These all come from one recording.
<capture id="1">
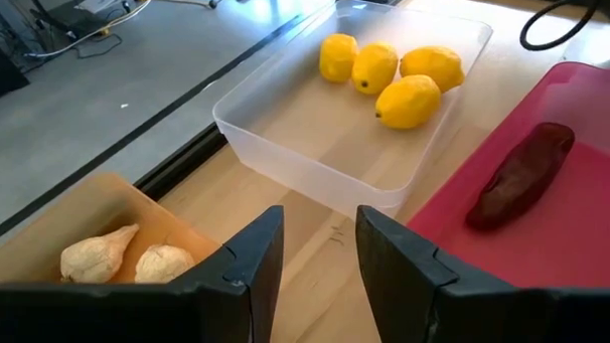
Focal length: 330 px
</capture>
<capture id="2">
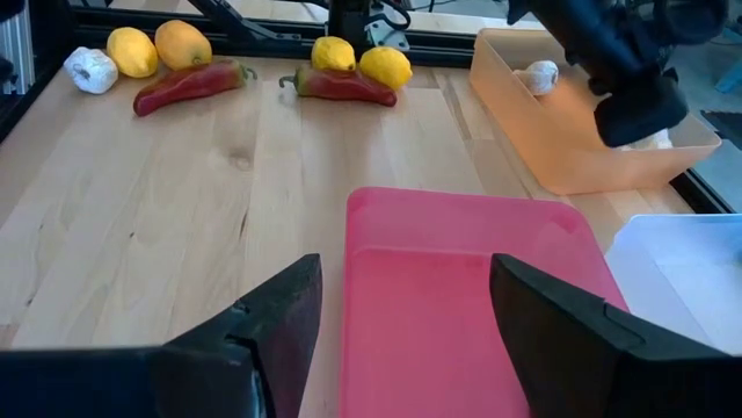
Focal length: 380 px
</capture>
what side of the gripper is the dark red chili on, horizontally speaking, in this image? Left.
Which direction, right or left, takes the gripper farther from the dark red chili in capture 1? Left.
